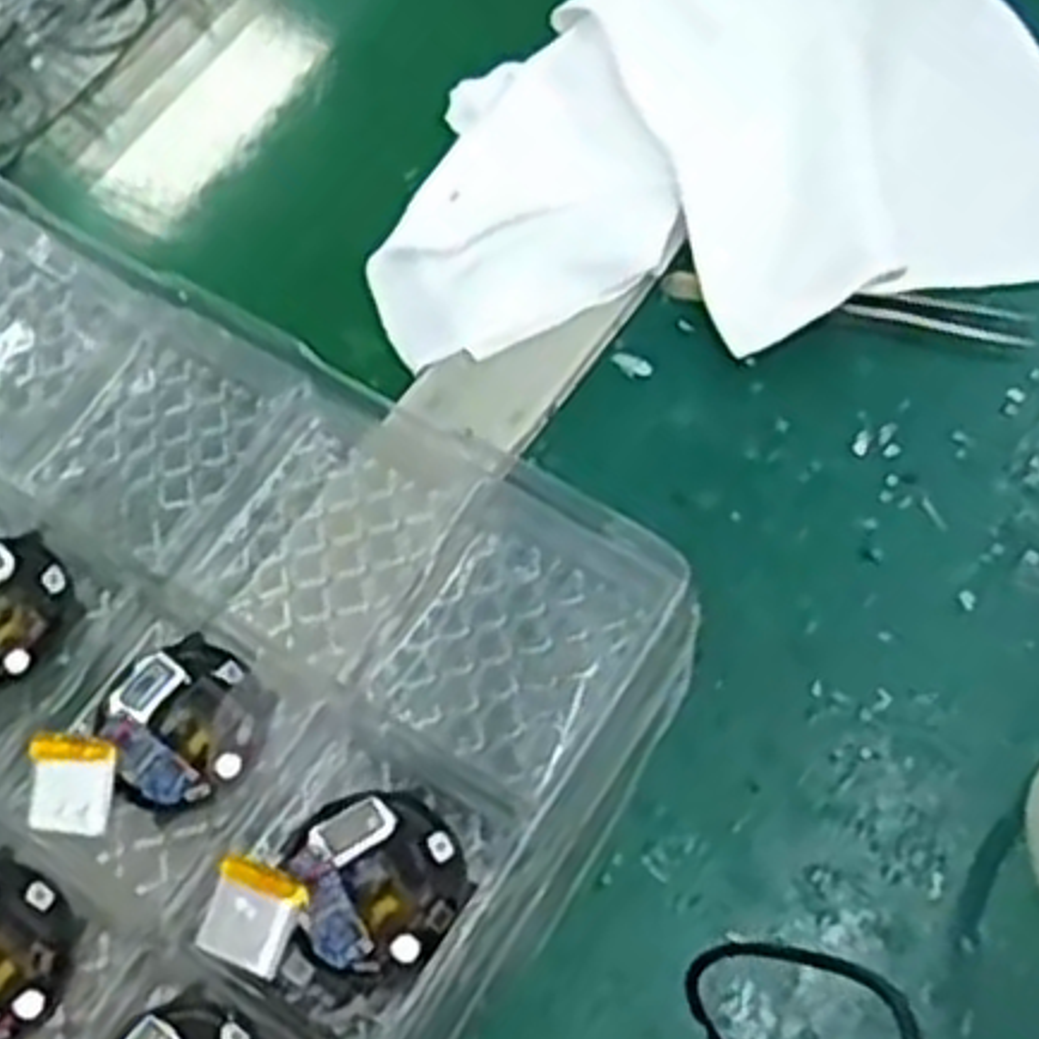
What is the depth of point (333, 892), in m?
0.336
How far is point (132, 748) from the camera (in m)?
0.361
